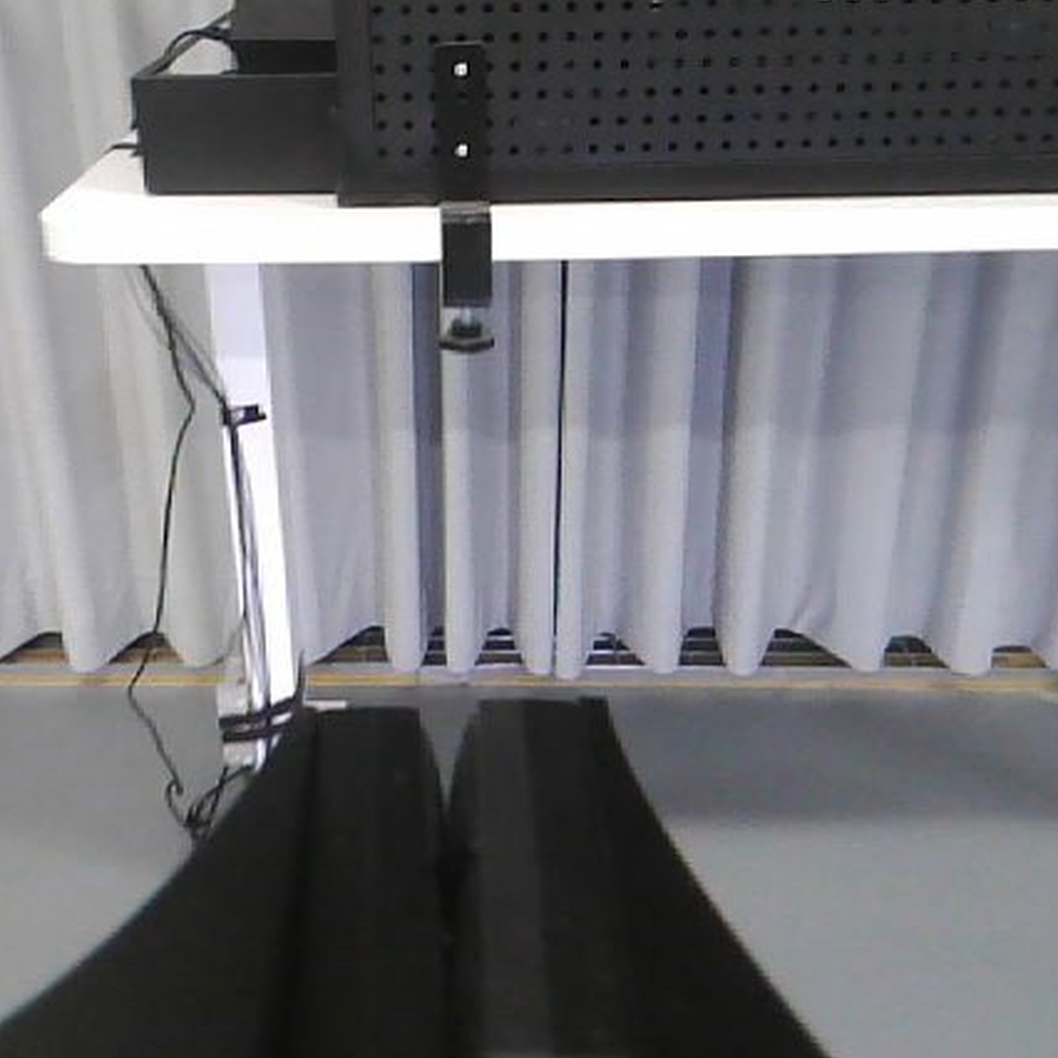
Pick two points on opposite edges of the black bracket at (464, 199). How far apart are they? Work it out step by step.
Physical size ≈ 18.4 cm
Edges: (461, 43), (467, 351)
Size in pixels = √((467 - 461)² + (351 - 43)²) = 308 px
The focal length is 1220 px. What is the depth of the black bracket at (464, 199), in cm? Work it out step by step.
Distance = focal length × physical size / size in pixels = 1220 × 18.4 / 308 = 72.9 cm
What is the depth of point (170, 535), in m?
1.61
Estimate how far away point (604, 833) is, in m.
0.10
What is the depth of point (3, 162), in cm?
144.7
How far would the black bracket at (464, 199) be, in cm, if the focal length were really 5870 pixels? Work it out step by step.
Distance = focal length × physical size / size in pixels = 5870 × 18.4 / 308 = 350.7 cm
